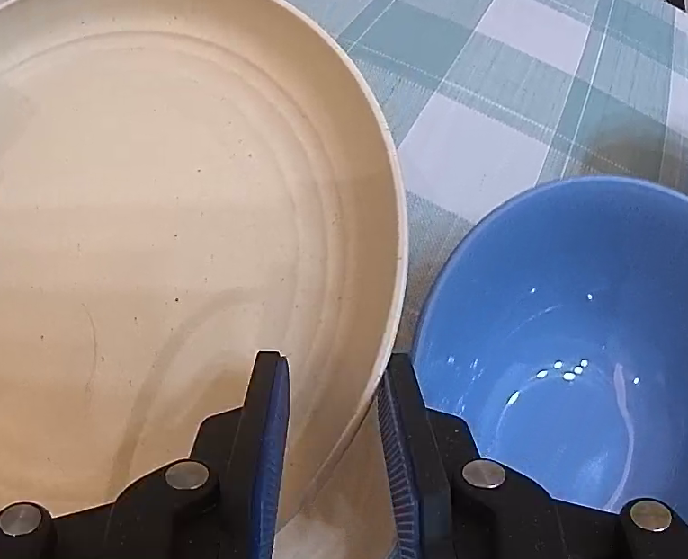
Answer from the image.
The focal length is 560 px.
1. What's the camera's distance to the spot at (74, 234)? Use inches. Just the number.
5.9
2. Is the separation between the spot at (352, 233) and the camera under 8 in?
yes
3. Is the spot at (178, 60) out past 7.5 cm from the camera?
yes
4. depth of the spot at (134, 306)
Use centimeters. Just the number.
14.8
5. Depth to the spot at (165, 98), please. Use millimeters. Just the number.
152
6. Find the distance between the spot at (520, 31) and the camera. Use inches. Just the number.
15.0
